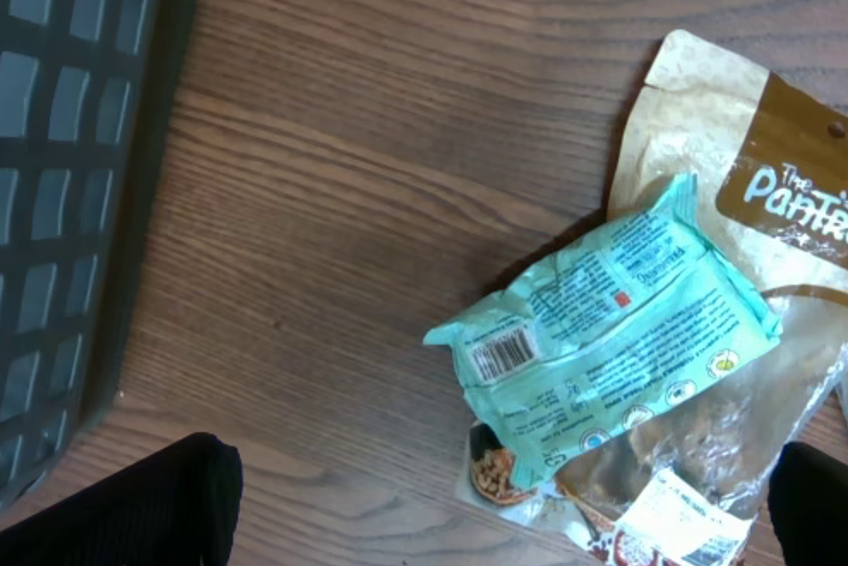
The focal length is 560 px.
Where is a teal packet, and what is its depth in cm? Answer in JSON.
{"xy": [631, 318], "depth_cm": 21.4}
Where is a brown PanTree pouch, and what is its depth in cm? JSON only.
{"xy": [836, 218], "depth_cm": 20.6}
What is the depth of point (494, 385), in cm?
22.4
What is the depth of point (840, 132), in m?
0.220
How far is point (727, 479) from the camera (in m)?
0.219
